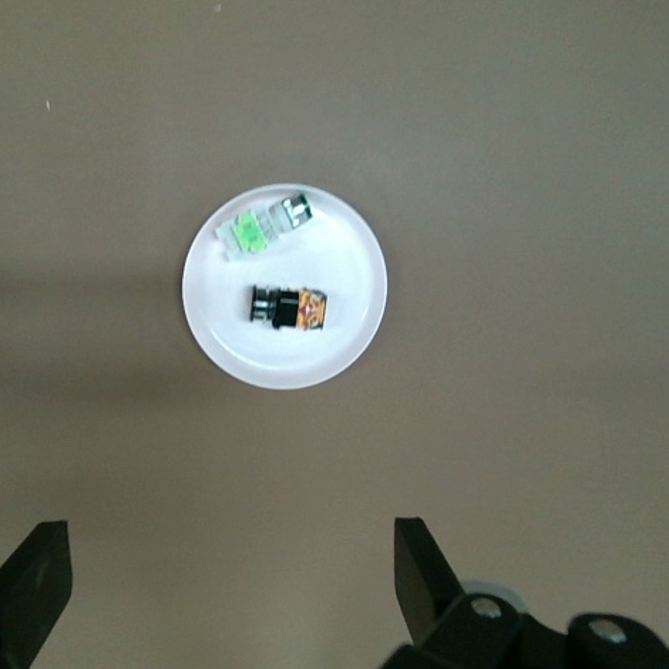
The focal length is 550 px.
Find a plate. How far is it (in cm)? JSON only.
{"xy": [332, 255], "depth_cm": 50.2}
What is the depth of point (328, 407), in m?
0.54
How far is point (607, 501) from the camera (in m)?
0.57
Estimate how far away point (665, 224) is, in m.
0.52
